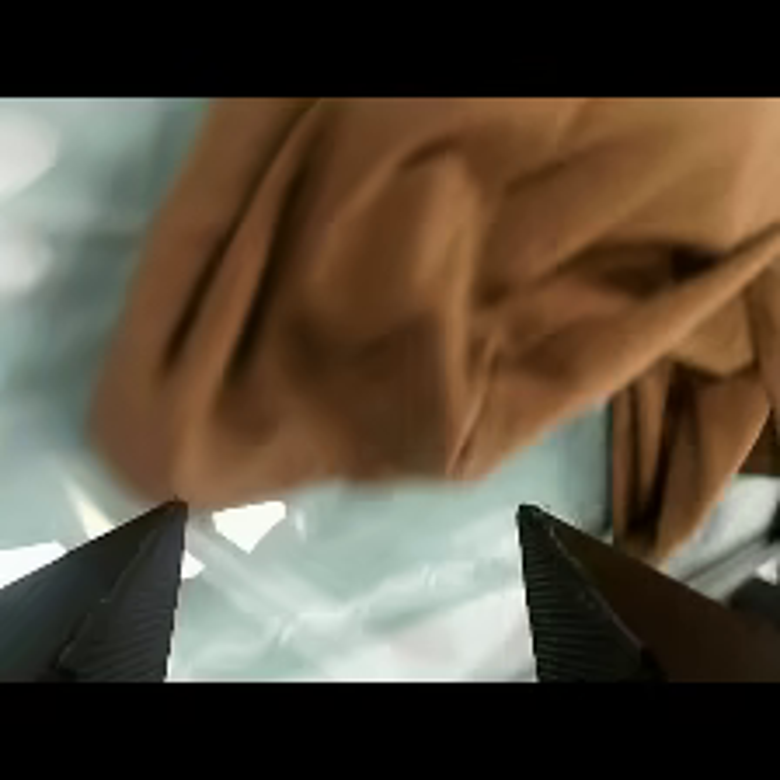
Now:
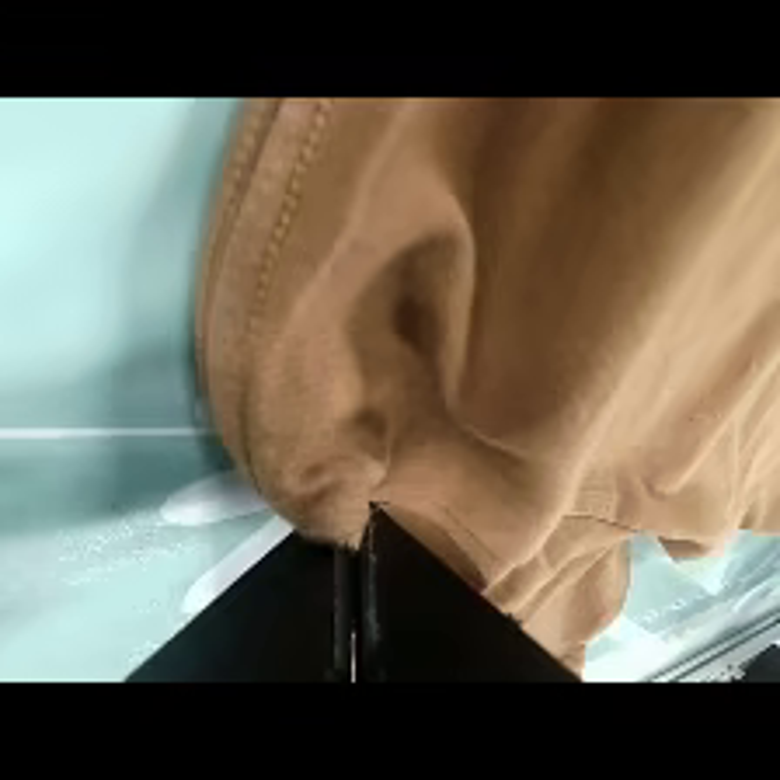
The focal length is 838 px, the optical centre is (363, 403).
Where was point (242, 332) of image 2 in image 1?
out of view
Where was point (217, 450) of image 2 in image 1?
out of view
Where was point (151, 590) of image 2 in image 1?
out of view
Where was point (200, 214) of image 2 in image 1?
out of view
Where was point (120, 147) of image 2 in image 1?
out of view
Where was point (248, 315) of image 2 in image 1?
out of view
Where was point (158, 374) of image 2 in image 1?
out of view
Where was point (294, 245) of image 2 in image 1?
out of view
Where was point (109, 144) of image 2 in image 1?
out of view
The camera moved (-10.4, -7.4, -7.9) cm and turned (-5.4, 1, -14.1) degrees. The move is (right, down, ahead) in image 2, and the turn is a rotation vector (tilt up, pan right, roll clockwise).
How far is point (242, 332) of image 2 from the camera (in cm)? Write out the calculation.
Match in image 1: out of view, so can't triangulate
Depth by eye ≈ 12.8 cm
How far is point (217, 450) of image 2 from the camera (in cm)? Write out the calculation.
Match in image 1: out of view, so can't triangulate
Depth by eye ≈ 14.6 cm
